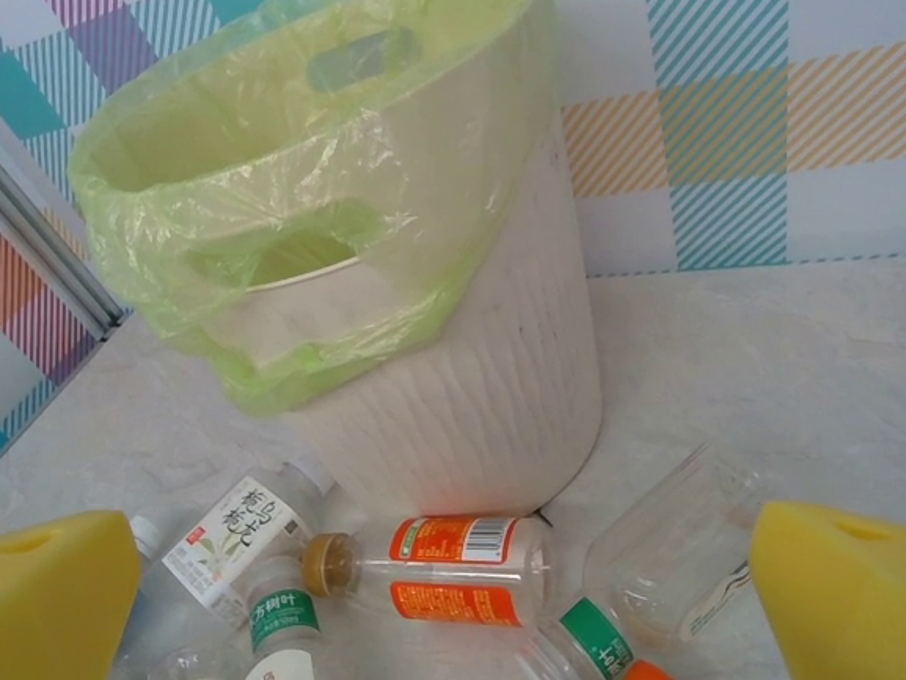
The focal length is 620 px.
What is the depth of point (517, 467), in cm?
38.2
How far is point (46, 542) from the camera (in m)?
0.078
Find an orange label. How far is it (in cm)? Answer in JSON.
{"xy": [454, 602], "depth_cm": 34.1}
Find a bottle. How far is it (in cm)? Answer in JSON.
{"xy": [423, 569], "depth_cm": 35.1}
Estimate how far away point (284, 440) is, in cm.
55.5
